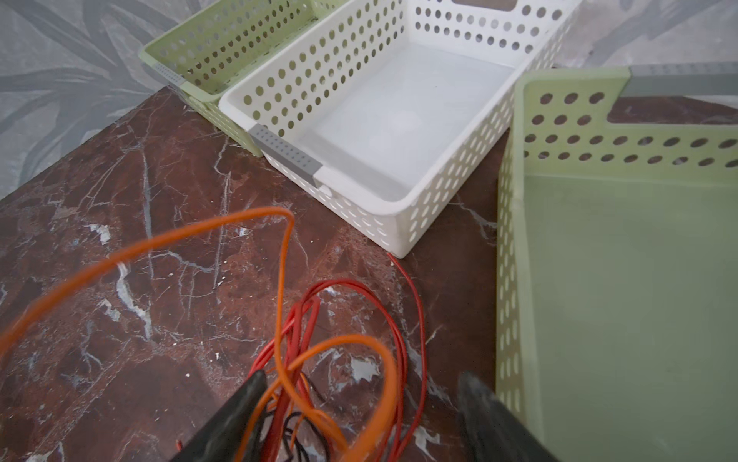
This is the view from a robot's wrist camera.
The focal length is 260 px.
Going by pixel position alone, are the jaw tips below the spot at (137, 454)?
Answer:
No.
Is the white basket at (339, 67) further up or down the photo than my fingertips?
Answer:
Up.
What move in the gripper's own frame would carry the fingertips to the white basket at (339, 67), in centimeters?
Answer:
2.0 cm left / 11.2 cm up / 30.4 cm forward.
